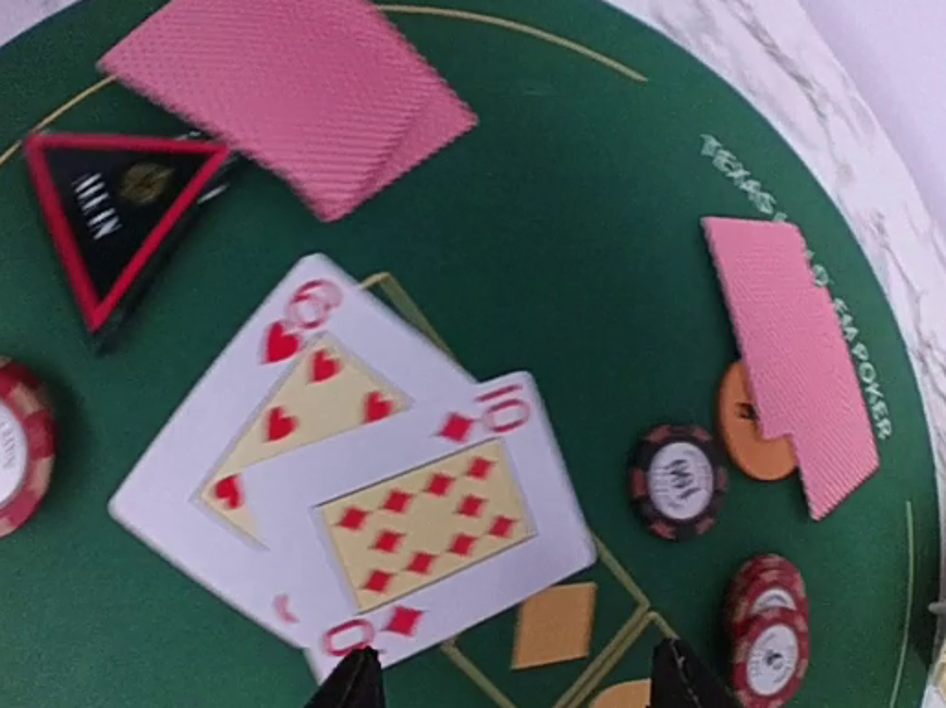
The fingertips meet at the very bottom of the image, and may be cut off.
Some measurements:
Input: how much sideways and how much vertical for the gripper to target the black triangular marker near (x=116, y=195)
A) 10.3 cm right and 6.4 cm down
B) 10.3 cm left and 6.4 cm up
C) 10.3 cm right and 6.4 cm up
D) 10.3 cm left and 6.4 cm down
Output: B
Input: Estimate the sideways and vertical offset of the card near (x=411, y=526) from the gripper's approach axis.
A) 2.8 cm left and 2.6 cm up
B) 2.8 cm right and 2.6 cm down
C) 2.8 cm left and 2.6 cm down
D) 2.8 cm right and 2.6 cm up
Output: C
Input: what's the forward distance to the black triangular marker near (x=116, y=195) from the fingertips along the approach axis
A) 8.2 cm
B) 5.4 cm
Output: A
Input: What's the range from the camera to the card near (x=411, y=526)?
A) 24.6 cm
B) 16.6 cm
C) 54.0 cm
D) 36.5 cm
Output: B
